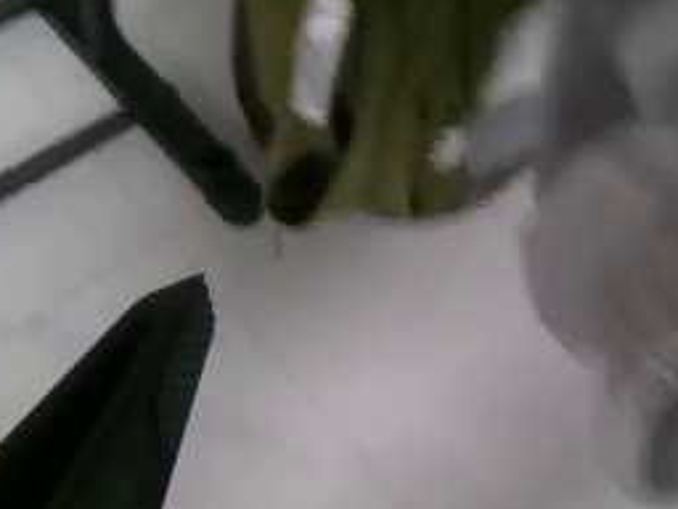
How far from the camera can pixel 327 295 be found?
789 mm

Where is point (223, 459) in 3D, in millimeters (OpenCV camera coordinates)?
(-91, 168, 712)

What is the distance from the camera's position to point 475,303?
0.811 meters

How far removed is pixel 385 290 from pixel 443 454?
6.35 inches

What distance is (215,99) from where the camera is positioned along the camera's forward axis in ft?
2.787

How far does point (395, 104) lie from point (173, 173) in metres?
0.415

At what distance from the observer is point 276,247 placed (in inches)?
31.49

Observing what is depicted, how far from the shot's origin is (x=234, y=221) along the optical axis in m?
0.799

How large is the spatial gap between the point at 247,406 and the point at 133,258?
0.162 meters

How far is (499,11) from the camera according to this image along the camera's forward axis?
0.404 metres

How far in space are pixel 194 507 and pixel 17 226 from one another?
0.916 feet

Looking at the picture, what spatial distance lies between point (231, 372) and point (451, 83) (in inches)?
15.55

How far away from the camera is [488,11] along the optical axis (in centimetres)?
40.2

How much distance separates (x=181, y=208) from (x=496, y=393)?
1.080 ft

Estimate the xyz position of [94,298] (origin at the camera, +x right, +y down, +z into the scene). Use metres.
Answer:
(-0.199, 0.038, 0.751)

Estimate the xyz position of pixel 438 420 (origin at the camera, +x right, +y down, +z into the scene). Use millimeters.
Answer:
(91, 148, 755)

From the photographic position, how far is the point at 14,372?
71.5 centimetres

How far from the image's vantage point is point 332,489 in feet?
2.349
